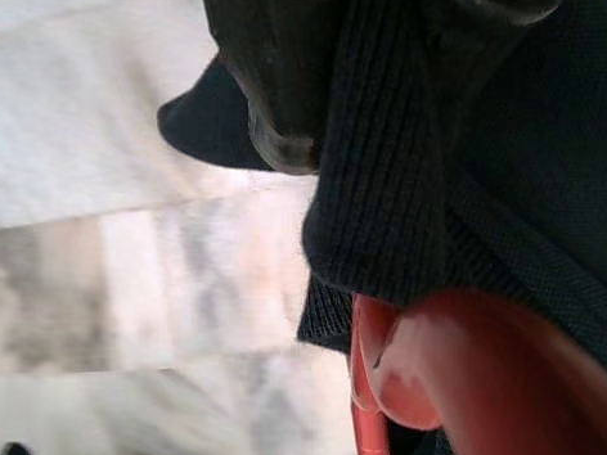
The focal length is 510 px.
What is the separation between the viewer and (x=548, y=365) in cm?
4.7

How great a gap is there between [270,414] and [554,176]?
0.895 metres

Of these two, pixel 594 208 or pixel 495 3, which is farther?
pixel 594 208

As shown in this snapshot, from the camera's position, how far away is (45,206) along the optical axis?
90.7 centimetres

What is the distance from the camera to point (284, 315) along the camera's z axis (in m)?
0.847

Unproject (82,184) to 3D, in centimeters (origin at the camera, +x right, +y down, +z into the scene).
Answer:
(-37.0, -7.3, 87.2)

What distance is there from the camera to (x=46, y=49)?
0.822m

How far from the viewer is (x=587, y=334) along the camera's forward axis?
3.80 inches

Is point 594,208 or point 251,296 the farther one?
point 251,296

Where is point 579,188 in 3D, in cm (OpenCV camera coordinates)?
(5.6, -0.8, 10.2)

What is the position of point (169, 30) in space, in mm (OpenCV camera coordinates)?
(-197, -290, 752)

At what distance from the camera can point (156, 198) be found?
2.762 feet

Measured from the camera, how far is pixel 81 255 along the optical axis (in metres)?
0.918

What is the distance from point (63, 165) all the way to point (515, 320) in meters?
0.929

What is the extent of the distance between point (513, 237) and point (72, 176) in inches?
35.17

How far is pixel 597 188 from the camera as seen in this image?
0.103 metres

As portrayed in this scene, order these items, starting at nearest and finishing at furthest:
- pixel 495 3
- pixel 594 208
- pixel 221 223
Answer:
pixel 495 3
pixel 594 208
pixel 221 223

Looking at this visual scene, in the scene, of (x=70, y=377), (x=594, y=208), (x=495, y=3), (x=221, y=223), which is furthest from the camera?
(x=70, y=377)

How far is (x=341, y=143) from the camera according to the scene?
5.8 cm

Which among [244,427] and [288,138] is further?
[244,427]

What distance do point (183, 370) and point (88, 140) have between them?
1.422ft

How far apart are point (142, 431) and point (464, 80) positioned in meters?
1.096

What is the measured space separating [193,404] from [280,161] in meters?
0.966
